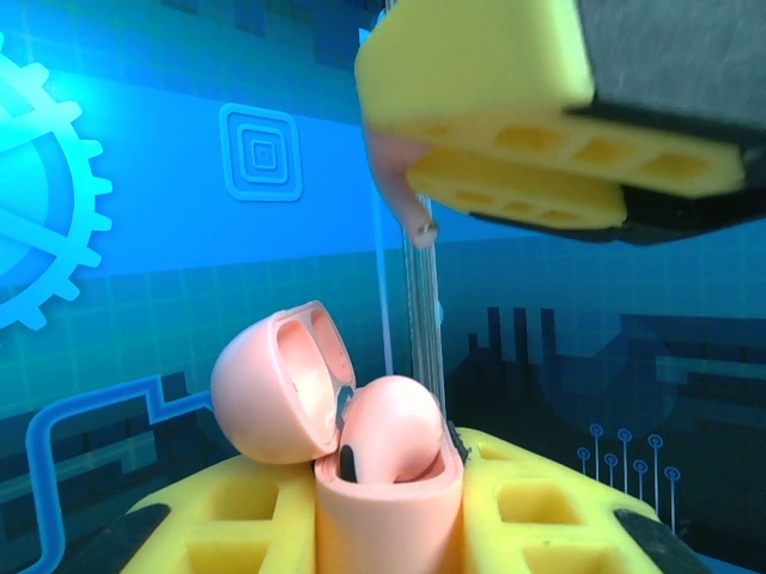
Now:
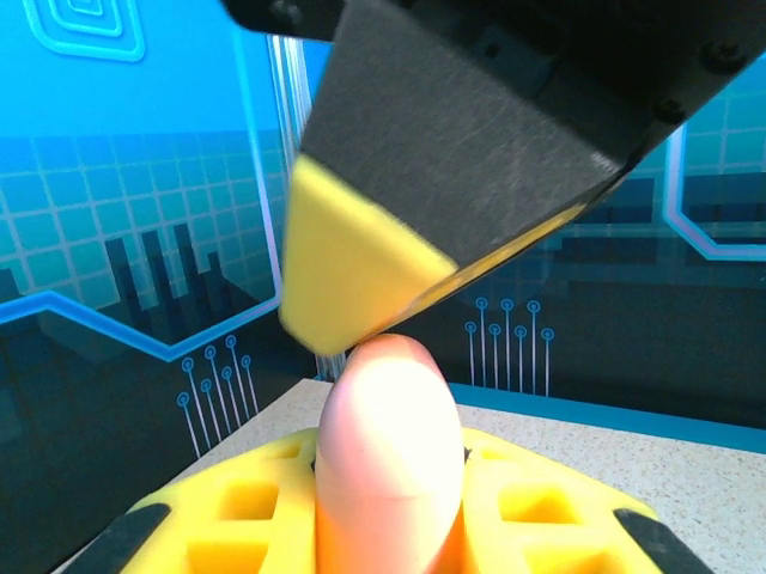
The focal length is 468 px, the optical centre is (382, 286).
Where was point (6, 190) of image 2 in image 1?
[191, 308]
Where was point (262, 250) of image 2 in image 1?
[379, 357]
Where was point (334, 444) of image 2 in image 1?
moved
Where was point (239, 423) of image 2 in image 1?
hidden
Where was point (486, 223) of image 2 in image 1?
moved
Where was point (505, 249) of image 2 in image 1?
moved
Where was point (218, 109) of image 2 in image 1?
[353, 234]
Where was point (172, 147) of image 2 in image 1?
[314, 268]
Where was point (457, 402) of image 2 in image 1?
hidden
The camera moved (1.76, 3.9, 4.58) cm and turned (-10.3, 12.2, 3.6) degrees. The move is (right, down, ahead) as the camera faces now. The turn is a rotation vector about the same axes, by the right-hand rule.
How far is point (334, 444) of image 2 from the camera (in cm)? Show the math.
Same point in image 1: it moved, so can't triangulate
Estimated depth ≈ 6.8 cm
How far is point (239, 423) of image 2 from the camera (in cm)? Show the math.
Same point in image 1: hidden, so can't triangulate
Estimated depth ≈ 66.2 cm
